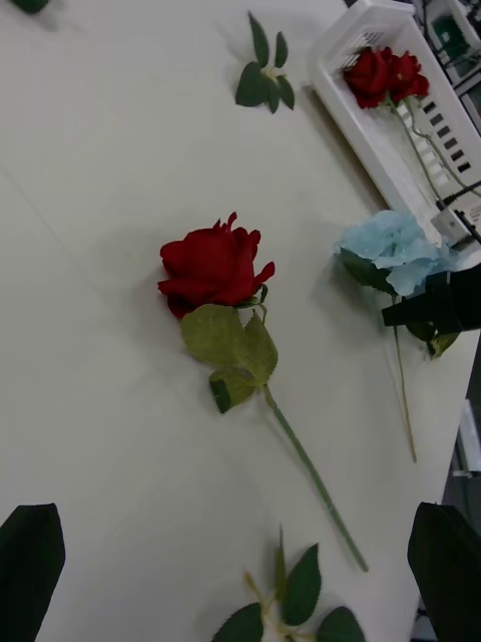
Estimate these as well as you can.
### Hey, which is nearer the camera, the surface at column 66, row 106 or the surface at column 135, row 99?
surface at column 66, row 106

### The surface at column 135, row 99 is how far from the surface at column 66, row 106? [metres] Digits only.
0.072

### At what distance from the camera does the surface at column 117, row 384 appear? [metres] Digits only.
0.254

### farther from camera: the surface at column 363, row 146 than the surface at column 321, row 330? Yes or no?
yes

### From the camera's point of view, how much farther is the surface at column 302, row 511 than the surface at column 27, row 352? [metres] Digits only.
0.087

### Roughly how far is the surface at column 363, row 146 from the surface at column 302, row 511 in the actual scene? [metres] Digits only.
0.486

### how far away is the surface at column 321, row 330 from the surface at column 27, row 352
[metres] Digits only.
0.275

